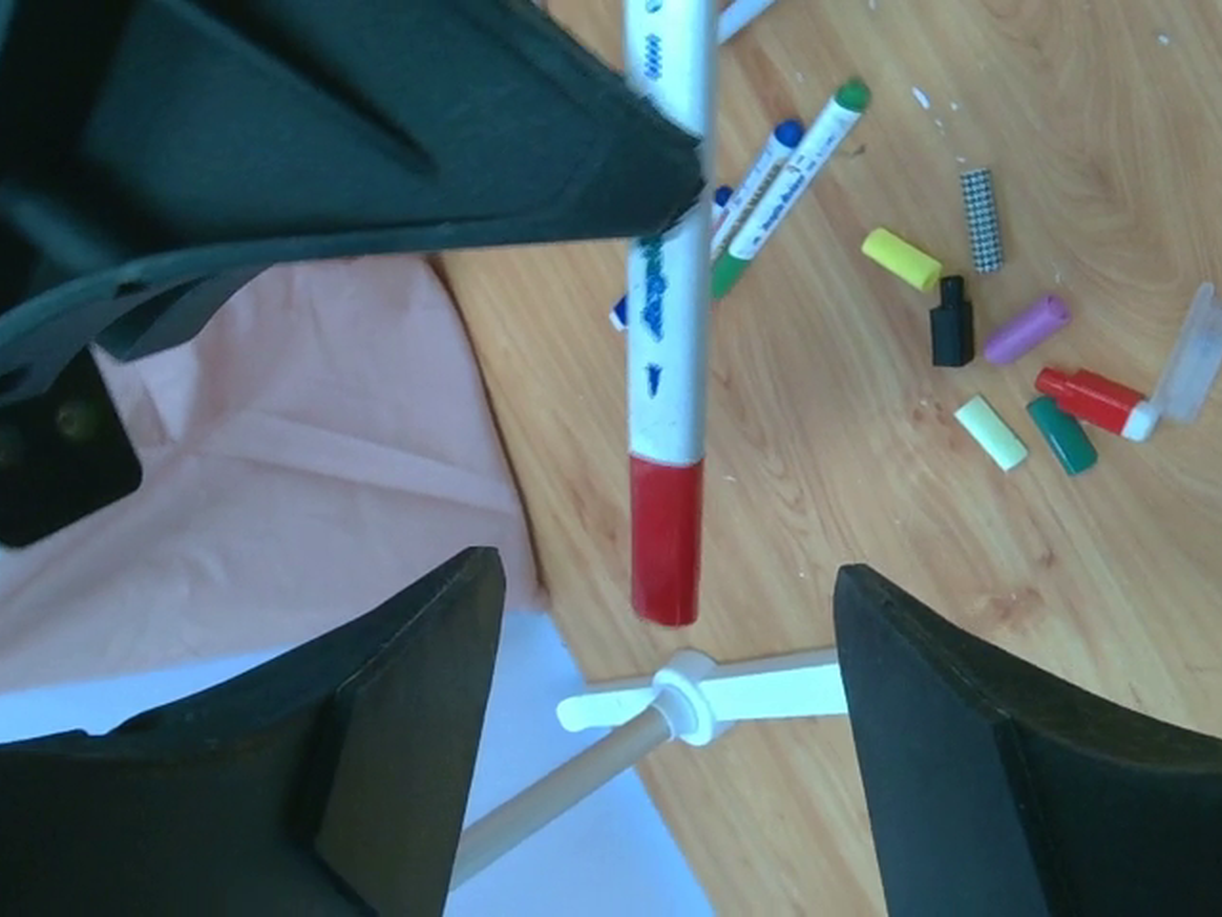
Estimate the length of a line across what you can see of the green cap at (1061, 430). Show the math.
Physical span: about 3.1 cm
Opposite edges: (1041, 397), (1085, 469)
Span in pixels = sqrt((1085 - 1041)^2 + (469 - 397)^2) = 84 px
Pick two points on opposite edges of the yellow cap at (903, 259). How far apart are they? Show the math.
Physical span: about 3.3 cm
Opposite edges: (867, 235), (936, 281)
Span in pixels = sqrt((936 - 867)^2 + (281 - 235)^2) = 83 px
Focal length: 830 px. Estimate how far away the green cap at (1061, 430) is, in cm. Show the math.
Distance = focal length * physical span / span in pixels = 830 * 3.1 / 84 = 30.6 cm
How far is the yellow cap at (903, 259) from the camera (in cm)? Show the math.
Distance = focal length * physical span / span in pixels = 830 * 3.3 / 83 = 33.0 cm
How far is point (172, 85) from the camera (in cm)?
11.3
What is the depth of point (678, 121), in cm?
11.2
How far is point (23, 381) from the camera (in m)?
0.13
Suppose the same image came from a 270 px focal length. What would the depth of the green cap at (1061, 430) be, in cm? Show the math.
Distance = focal length * physical span / span in pixels = 270 * 3.1 / 84 = 10.0 cm
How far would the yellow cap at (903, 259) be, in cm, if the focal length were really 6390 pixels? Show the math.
Distance = focal length * physical span / span in pixels = 6390 * 3.3 / 83 = 254.1 cm
